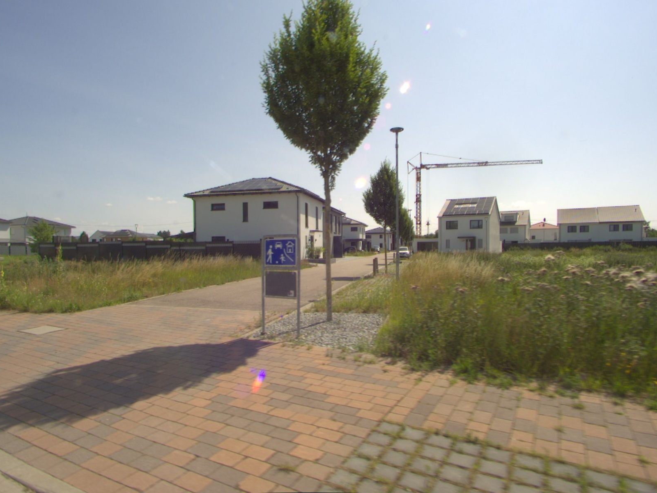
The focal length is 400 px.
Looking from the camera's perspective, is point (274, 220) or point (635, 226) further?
point (635, 226)

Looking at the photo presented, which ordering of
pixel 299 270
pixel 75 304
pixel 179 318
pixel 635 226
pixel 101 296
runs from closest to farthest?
1. pixel 299 270
2. pixel 179 318
3. pixel 75 304
4. pixel 101 296
5. pixel 635 226

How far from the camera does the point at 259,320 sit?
7781mm

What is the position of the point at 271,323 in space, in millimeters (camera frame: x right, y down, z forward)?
(-1108, 1441, 7738)

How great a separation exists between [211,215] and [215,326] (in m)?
32.1

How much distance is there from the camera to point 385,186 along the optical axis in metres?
21.8

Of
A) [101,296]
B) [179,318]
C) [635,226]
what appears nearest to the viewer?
[179,318]

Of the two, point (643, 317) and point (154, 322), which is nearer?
point (643, 317)

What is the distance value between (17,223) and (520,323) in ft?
304

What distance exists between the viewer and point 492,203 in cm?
6585

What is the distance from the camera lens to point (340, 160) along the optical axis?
7.77 meters

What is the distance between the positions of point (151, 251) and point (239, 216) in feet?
27.4

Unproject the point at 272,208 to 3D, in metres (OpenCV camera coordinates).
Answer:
(-5.16, -3.28, 36.55)

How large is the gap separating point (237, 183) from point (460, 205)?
138 ft

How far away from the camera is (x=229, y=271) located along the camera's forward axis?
16971 mm

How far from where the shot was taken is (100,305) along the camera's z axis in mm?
9935

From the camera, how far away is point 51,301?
30.3 ft

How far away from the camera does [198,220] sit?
38127mm

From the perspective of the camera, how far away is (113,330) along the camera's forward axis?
23.8 feet

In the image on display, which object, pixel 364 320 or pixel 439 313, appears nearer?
pixel 439 313

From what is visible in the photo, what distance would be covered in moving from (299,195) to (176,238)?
1451cm

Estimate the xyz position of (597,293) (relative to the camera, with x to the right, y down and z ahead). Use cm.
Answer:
(358, 61, 556)

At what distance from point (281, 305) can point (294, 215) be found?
26.0 meters
